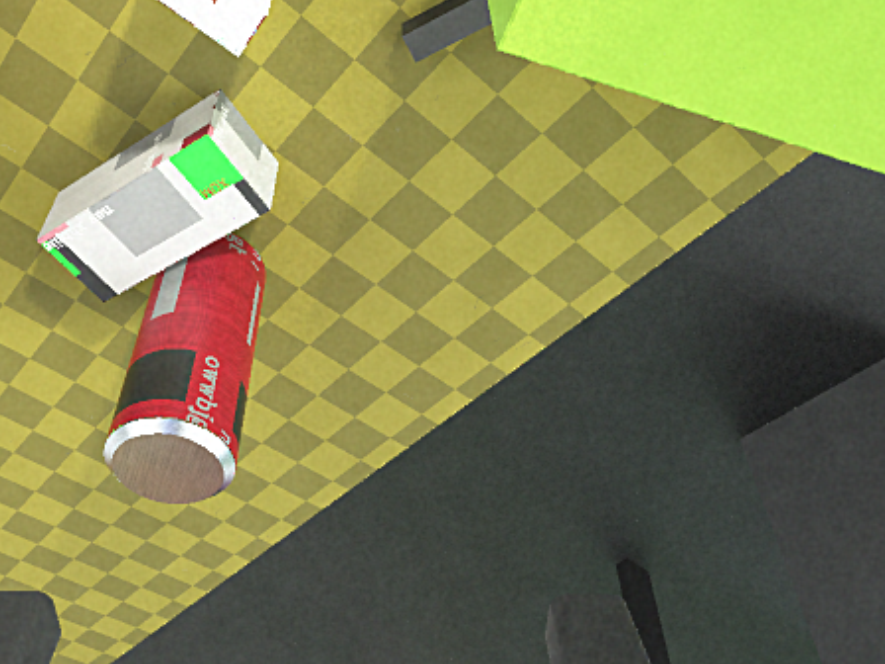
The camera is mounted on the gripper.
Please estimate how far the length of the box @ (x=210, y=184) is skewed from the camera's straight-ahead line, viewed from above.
about 64 deg
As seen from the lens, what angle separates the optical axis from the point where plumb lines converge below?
about 42 deg
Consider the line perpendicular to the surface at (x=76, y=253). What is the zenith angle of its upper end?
about 0 deg
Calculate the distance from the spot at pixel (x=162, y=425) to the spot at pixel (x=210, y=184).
about 4.1 in
